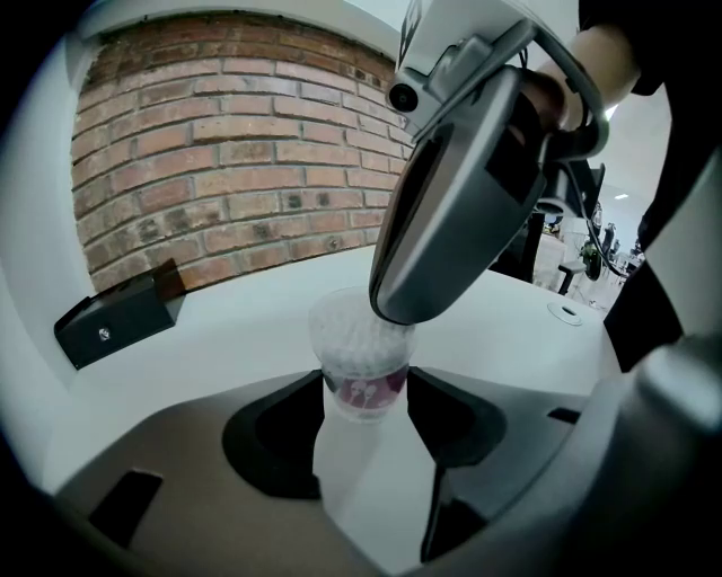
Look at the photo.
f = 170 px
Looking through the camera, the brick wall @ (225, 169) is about 0.243 metres away.
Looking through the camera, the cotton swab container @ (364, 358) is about 0.066 metres away.
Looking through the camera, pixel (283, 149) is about 0.298 metres away.
